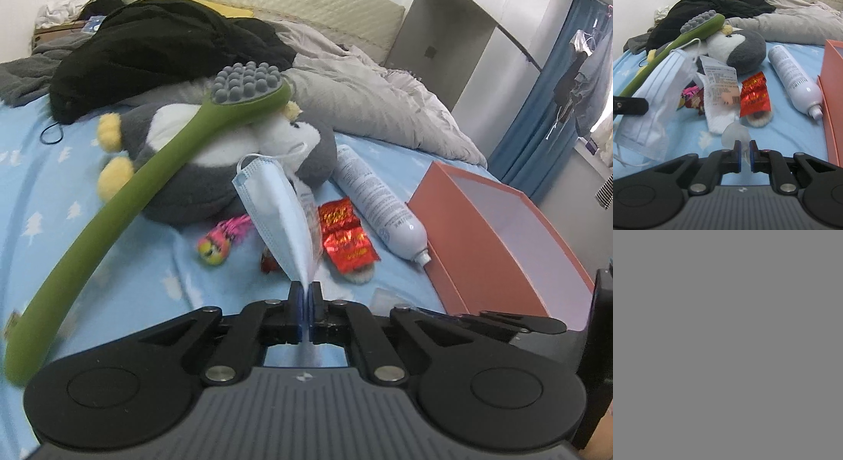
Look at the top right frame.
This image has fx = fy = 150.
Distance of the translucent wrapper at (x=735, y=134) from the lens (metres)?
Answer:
0.156 metres
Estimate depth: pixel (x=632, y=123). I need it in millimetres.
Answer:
149 millimetres
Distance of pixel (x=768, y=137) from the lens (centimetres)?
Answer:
23.1 centimetres
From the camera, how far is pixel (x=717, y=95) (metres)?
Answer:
0.258 metres
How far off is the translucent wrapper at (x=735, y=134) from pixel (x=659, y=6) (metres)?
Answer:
2.058 metres
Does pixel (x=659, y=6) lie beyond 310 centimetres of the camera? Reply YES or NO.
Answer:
NO
